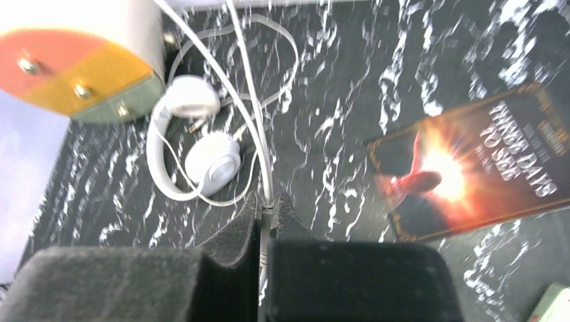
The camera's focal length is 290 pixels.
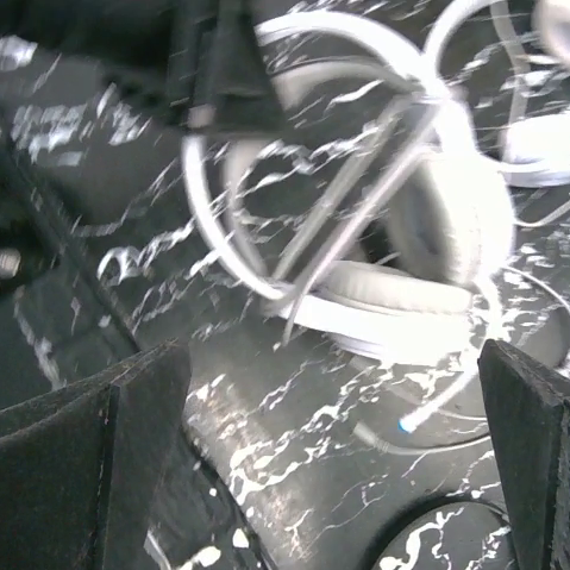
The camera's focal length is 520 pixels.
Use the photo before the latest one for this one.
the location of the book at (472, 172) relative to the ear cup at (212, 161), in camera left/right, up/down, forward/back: 32.0 centimetres right, 1.4 centimetres down and 8.4 centimetres back
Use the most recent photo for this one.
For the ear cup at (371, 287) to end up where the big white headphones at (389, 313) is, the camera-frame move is 1.1 centimetres right, 1.6 centimetres down and 0.1 centimetres back.
